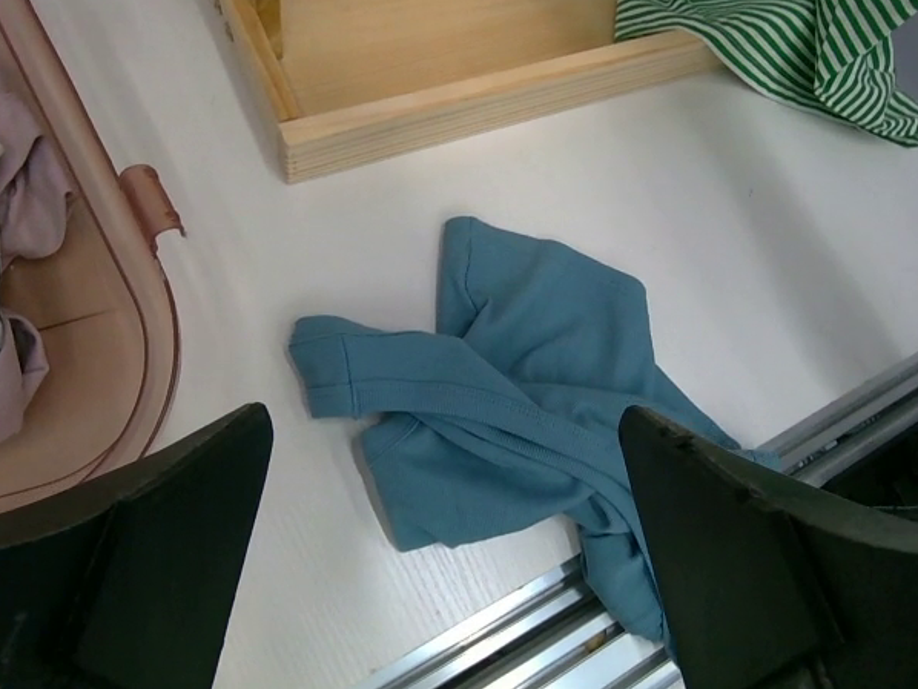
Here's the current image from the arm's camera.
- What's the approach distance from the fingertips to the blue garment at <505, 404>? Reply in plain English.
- About 12.3 centimeters, forward only.
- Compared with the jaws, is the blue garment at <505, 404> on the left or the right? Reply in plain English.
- Confirmed: right.
